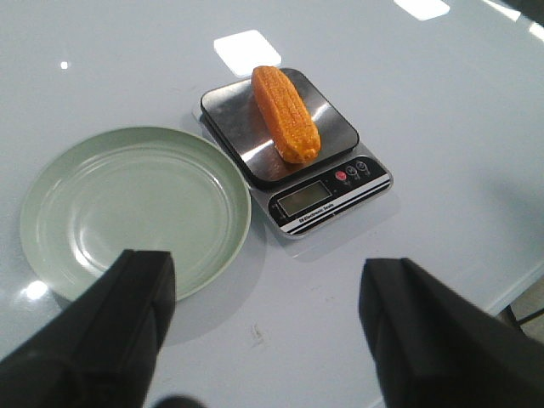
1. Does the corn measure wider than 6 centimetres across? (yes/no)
No.
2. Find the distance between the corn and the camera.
Roughly 40 centimetres from the viewpoint.
